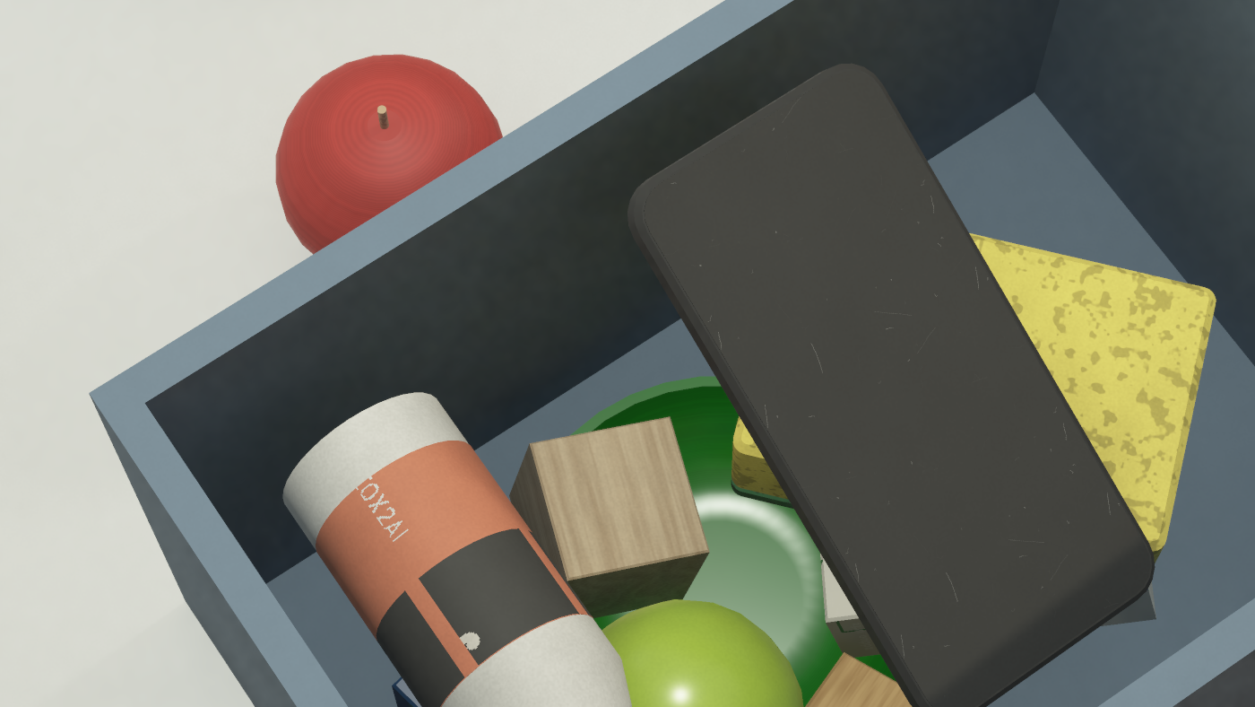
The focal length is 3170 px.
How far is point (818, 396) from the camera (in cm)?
74.0
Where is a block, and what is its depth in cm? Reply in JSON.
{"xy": [614, 514], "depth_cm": 83.0}
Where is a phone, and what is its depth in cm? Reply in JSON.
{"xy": [892, 390], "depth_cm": 74.6}
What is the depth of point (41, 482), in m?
0.90
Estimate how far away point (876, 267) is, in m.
0.75
